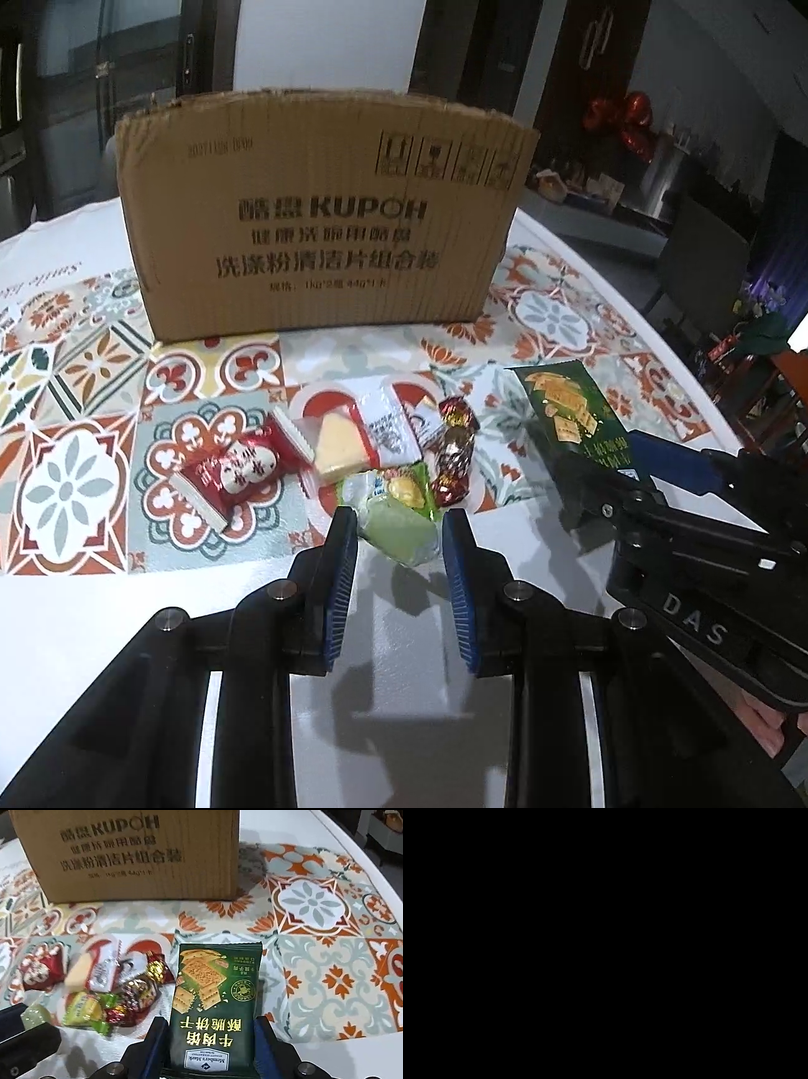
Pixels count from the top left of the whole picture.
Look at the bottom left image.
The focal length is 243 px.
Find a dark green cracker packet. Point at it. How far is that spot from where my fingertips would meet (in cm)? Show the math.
Where the fingertips would meet: at (212, 1024), depth ≈ 12.9 cm
Dark green cracker packet: at (214, 1001), depth ≈ 12.0 cm
Ahead = object depth - fingertip depth = 12.0 - 12.9 = -0.9 cm
Right of the fingertips ≈ 0.1 cm
Down from the fingertips ≈ -1.4 cm
Straight-line distance = sqrt(ahead^2 + right^2 + down^2) = sqrt((-0.9)^2 + 0.1^2 + (-1.4)^2) = 1.7 cm
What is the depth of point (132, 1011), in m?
0.158
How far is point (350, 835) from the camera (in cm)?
209.6
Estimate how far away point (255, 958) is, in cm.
13.9
